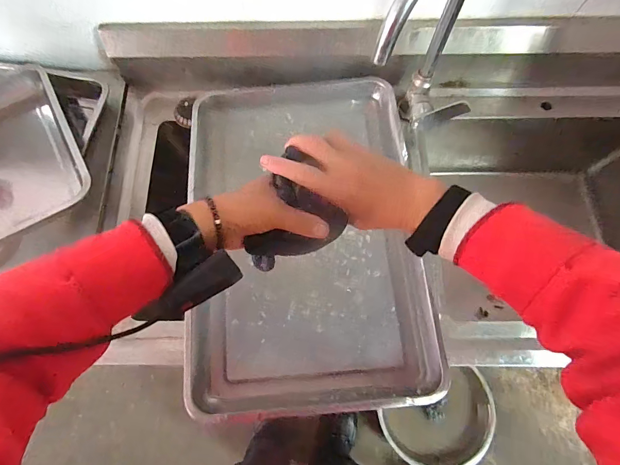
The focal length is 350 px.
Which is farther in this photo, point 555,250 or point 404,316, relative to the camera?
point 404,316

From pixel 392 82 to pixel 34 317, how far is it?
27.81 inches

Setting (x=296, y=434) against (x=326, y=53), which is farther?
(x=296, y=434)

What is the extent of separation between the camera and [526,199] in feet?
3.170

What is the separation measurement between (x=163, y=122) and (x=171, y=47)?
144mm

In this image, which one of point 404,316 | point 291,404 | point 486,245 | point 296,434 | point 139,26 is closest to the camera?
point 486,245

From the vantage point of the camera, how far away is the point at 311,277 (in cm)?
60.1

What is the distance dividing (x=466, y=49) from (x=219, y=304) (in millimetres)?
661

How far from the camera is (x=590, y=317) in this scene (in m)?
0.236

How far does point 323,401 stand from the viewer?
0.529 metres

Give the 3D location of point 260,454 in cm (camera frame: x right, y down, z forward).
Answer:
(-15.5, 68.9, 108.2)

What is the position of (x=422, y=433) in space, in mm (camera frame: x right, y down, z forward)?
(362, 650, 1135)

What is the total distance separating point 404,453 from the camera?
110.9 cm

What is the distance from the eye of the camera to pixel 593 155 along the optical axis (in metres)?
0.857

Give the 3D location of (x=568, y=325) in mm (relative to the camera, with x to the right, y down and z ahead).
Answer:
(181, 65, 249)

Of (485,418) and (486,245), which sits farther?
(485,418)

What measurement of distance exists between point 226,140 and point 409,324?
482 mm

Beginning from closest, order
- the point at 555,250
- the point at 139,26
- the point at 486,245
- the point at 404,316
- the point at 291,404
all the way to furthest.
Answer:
the point at 555,250 → the point at 486,245 → the point at 291,404 → the point at 404,316 → the point at 139,26

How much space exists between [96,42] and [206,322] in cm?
59.1

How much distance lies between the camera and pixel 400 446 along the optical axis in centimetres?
111.9

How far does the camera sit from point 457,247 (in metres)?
0.311

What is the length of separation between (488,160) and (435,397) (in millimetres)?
647

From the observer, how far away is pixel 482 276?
0.300m
